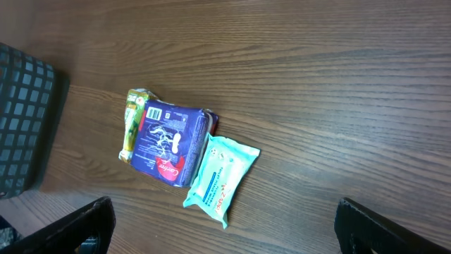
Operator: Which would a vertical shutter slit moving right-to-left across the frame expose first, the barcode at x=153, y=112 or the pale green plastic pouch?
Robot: the pale green plastic pouch
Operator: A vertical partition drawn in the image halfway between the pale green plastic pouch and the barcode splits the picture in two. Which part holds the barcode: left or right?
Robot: left
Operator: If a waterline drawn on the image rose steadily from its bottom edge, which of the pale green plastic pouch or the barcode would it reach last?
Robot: the barcode
